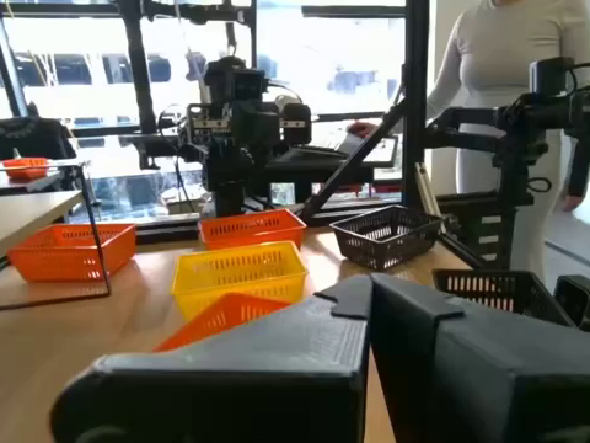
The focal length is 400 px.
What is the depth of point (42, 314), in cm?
51.9
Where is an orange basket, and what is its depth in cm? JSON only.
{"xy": [273, 220], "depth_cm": 70.8}
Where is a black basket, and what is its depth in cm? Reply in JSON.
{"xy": [376, 245], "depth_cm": 57.3}
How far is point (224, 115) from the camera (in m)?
0.625
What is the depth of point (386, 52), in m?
3.175
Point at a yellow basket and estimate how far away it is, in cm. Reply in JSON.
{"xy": [208, 272], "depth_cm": 54.3}
